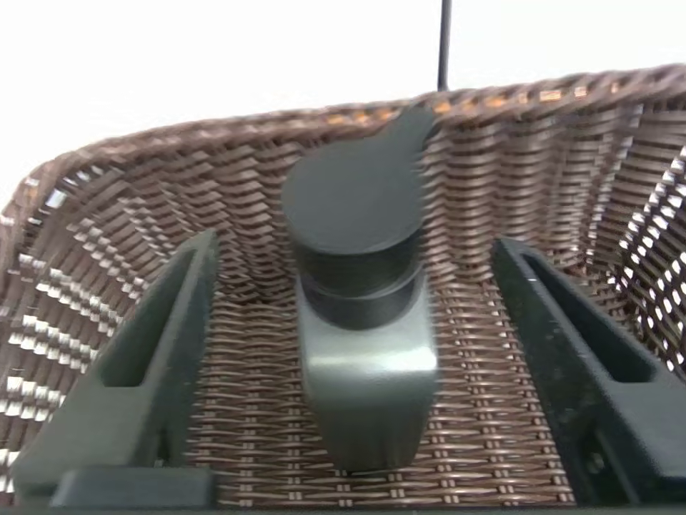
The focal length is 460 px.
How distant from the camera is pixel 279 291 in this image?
253mm

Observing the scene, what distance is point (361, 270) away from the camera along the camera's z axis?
0.094 m

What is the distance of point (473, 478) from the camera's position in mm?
191

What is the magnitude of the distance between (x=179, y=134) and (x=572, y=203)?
176 millimetres

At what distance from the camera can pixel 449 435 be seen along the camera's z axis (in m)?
0.202

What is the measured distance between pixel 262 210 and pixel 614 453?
16.5 centimetres

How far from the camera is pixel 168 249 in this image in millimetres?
225

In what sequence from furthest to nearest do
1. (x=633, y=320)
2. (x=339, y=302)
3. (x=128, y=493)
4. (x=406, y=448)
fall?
1. (x=633, y=320)
2. (x=406, y=448)
3. (x=339, y=302)
4. (x=128, y=493)

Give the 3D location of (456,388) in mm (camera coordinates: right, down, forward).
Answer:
(52, 60, 214)

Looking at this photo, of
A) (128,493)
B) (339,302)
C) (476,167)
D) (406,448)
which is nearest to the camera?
(128,493)

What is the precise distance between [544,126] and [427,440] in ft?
0.454

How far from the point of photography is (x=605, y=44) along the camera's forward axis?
0.579 ft

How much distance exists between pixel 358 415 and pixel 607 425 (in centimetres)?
6.1

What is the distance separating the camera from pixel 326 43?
0.565 feet

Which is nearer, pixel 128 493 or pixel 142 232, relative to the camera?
pixel 128 493

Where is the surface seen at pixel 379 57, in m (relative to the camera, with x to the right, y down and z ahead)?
(0.014, -0.076, 0.177)

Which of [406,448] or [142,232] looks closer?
[406,448]

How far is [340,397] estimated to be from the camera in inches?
4.69

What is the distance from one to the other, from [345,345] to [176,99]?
13.5cm

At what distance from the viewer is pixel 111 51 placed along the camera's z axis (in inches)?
6.83

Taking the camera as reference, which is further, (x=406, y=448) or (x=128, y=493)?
(x=406, y=448)

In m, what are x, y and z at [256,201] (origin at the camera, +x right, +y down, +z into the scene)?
(-0.040, -0.026, 0.209)

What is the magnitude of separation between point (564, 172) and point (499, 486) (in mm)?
133
